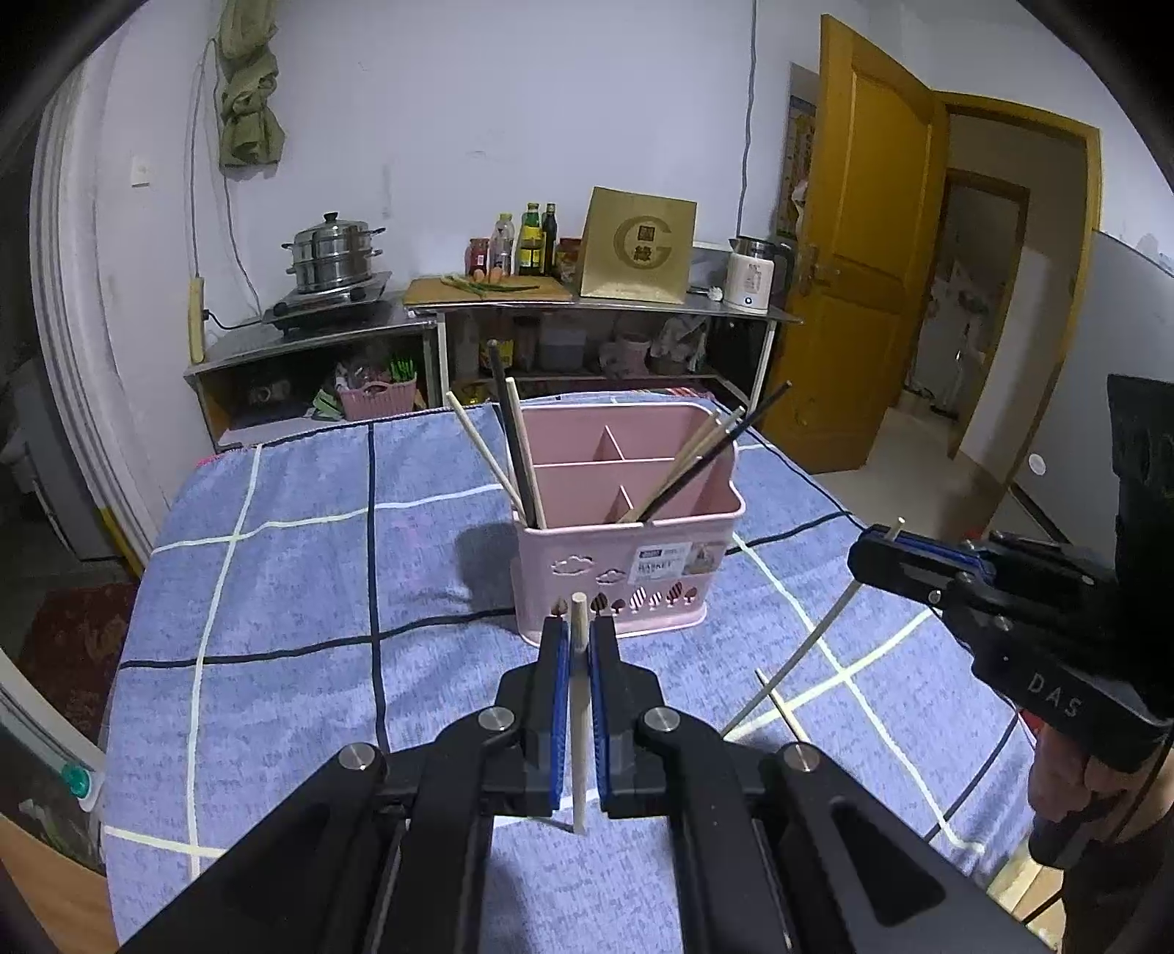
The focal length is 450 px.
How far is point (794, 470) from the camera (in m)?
0.528
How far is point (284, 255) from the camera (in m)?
1.093
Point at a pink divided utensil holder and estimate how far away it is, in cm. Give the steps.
Location: (670, 581)
Opposite edges: (624, 404), (630, 636)
Size in the image = sqrt((630 - 624)^2 + (636 - 404)^2) = 232 px
True size: about 16.9 cm
Depth = focal length * true size / size in the image = 450 * 16.9 / 232 = 32.8 cm
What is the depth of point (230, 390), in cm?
100.3
